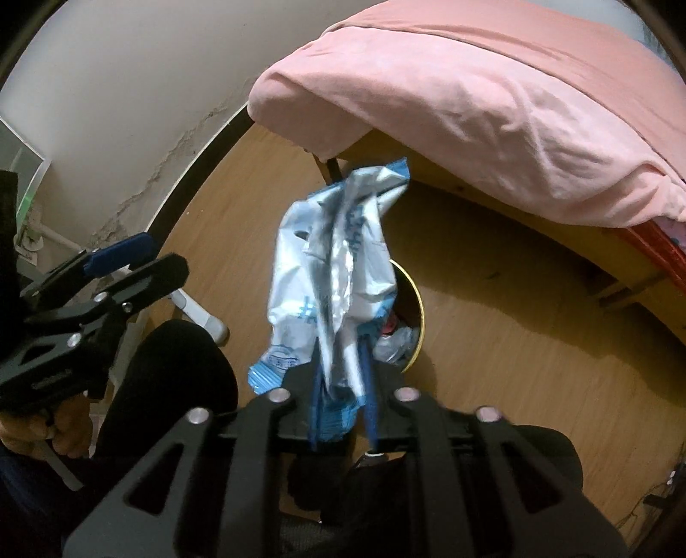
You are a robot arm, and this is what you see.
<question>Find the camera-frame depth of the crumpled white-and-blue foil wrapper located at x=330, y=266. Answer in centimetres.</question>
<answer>Approximately 12.0 centimetres</answer>
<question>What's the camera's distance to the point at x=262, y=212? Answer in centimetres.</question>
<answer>Approximately 80.3 centimetres</answer>
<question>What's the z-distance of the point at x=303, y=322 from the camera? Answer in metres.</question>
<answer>Approximately 0.123 metres</answer>
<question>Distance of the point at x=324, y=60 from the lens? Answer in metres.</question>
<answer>Approximately 0.338 metres</answer>
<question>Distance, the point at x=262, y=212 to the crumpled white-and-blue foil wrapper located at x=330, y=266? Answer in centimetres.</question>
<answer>Approximately 76.3 centimetres</answer>
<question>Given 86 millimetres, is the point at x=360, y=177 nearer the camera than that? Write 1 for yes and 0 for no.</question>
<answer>0</answer>
